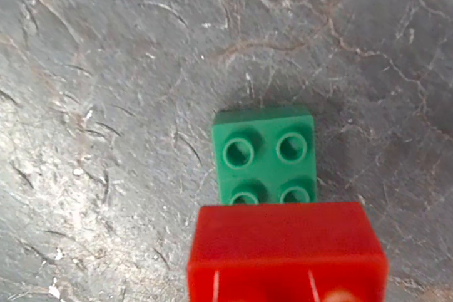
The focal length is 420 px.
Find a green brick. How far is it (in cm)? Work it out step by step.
Location: (263, 143)
Opposite edges: (215, 158), (315, 153)
Size in the image = sqrt((315 - 215)^2 + (158 - 153)^2) = 100 px
True size ≈ 3.1 cm
Distance = focal length * true size / size in the image = 420 * 3.1 / 100 = 13.0 cm
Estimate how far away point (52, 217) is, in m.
0.155
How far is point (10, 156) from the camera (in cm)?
14.7
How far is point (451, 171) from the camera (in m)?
0.159
